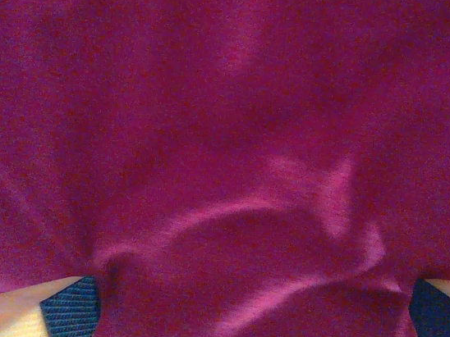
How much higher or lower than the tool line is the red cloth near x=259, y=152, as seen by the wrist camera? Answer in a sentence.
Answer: Relative to where the jaws point in the wrist view, the red cloth is 1.4 in up.
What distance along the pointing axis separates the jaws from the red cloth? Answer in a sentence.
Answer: The forward offset of the red cloth from the gripper's fingertips along the gripper's pointing direction is 0.3 in.
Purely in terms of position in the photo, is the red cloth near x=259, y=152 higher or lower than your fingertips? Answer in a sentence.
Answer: The red cloth near x=259, y=152 is higher in the photo.
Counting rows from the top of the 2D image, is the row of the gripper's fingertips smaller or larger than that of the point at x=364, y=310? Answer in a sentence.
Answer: The row number is smaller for the gripper's fingertips.
